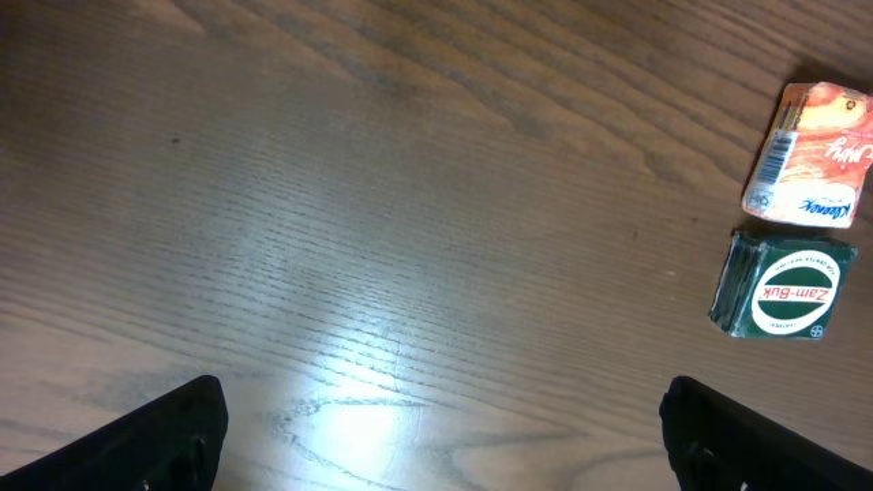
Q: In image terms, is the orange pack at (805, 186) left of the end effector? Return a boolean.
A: False
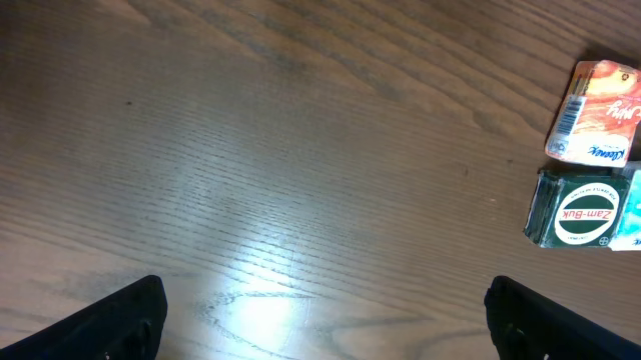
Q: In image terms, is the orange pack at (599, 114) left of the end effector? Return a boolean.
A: False
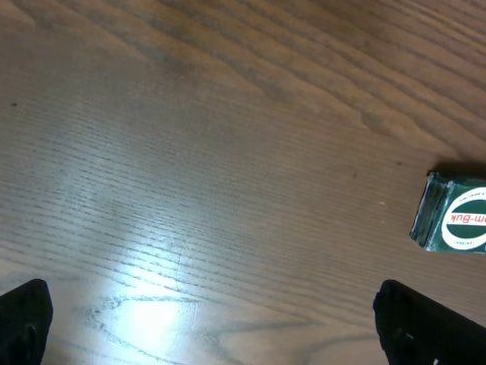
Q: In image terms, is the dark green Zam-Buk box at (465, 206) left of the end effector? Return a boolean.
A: False
